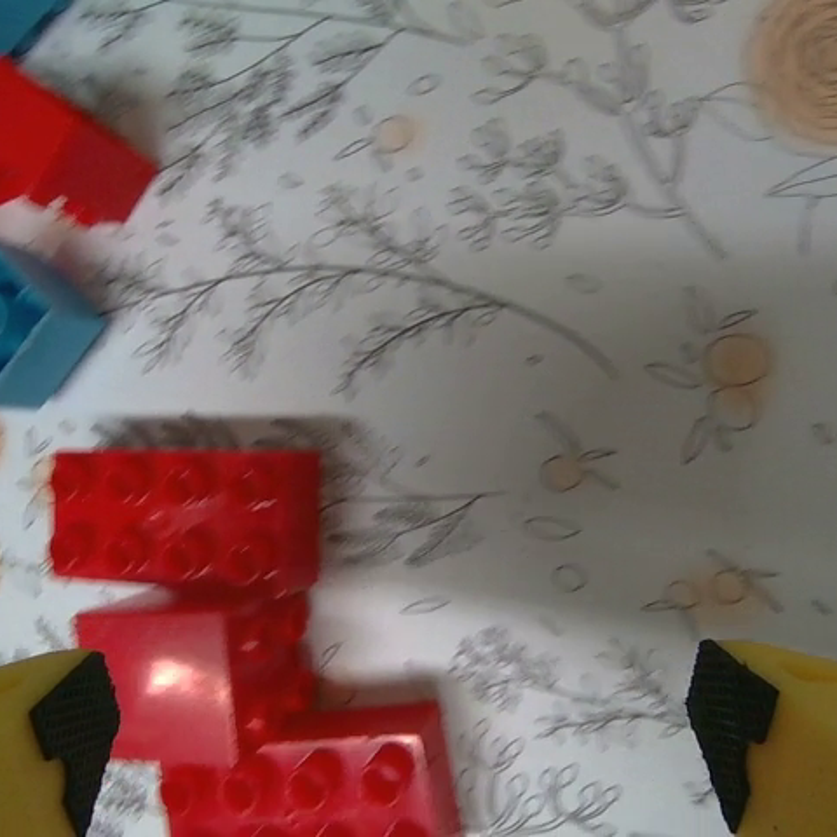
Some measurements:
**To find the blue brick at pixel (11, 321) in the image after spotting the red lego at pixel (182, 518), should I look left or right?**
left

**Reading the scene left to right like a line of text, which comes first, the red lego at pixel (182, 518) or the blue brick at pixel (11, 321)?**
the blue brick

